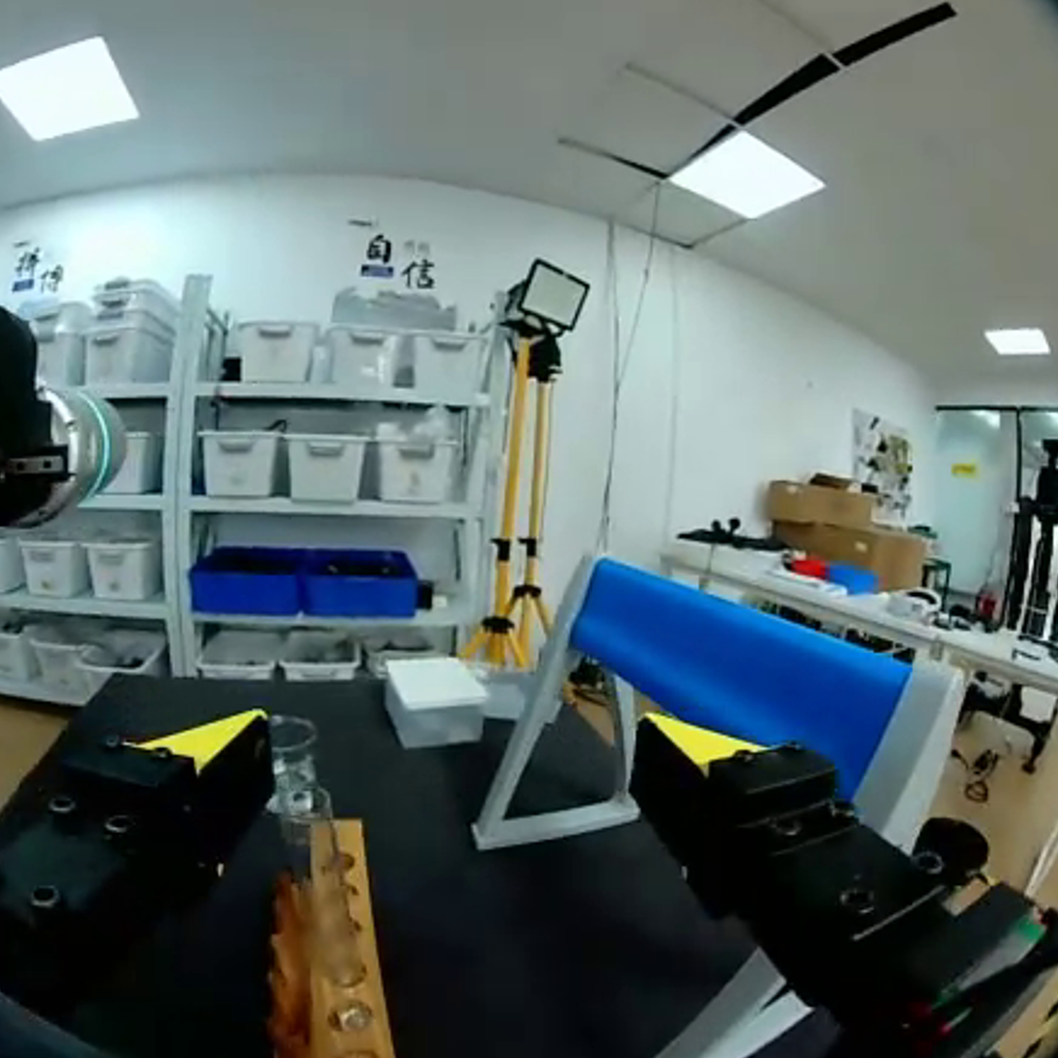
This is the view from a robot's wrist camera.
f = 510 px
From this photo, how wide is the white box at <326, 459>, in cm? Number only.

24.8

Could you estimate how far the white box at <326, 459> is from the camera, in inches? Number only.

67.0

